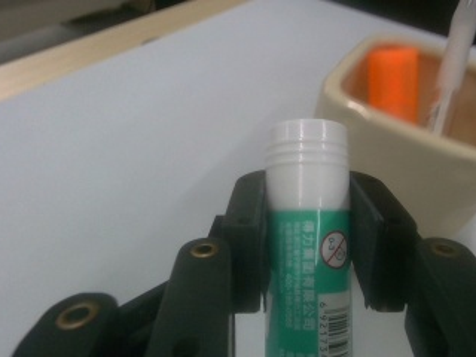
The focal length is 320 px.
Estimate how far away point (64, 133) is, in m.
0.255
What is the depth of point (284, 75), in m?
0.344
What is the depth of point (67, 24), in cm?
162.1
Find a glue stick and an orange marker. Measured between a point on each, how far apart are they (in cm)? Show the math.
Glue stick: pixel (308, 222), depth ≈ 7.9 cm
Orange marker: pixel (393, 79), depth ≈ 16.3 cm
Gap in the image plane ≈ 8.0 cm
Depth gap = 16.3 - 7.9 = 8.4 cm
Straight-line distance = sqrt(gap in the image plane^2 + depth gap^2) = sqrt(8.0^2 + 8.4^2) = 11.6 cm
